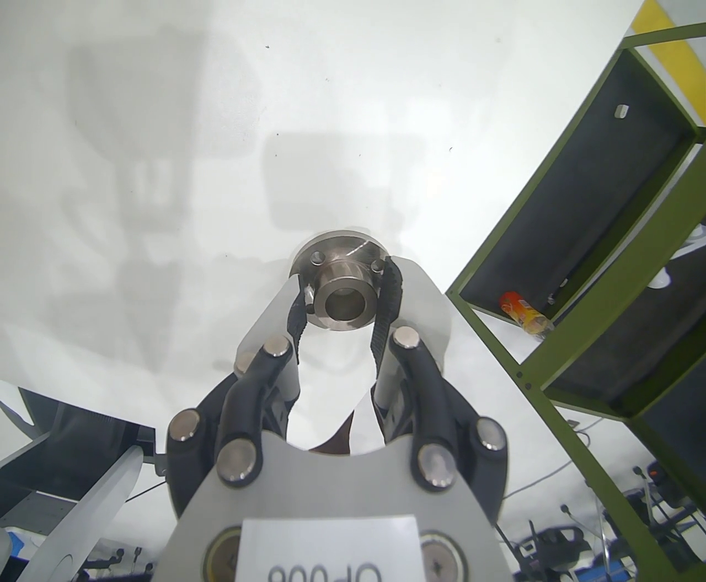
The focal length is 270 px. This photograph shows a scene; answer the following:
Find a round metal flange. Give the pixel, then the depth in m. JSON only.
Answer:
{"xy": [342, 301], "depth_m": 0.112}

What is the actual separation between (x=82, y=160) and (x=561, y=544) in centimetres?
370.7

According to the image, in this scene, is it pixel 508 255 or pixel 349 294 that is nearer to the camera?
pixel 349 294

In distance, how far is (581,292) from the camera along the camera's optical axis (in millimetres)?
730

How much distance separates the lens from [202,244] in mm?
129

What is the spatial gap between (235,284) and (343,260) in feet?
0.200

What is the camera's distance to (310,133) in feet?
0.351

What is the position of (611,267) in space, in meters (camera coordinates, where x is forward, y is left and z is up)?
(0.386, -0.430, 0.026)

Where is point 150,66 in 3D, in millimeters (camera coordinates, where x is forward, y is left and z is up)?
(93, 72, 82)

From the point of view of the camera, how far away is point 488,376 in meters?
1.118

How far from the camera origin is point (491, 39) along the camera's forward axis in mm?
92

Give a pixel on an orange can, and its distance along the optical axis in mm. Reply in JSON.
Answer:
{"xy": [520, 312], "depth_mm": 701}

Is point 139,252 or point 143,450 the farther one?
point 143,450

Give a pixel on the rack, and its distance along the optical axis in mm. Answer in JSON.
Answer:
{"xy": [552, 248], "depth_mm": 703}

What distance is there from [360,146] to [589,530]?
3850 millimetres

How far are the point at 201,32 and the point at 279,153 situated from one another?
0.159ft

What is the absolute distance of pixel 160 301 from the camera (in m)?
0.144

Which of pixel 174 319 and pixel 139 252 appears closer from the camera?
pixel 139 252

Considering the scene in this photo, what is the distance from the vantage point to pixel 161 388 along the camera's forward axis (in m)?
0.178

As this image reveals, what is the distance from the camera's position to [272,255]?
0.436ft
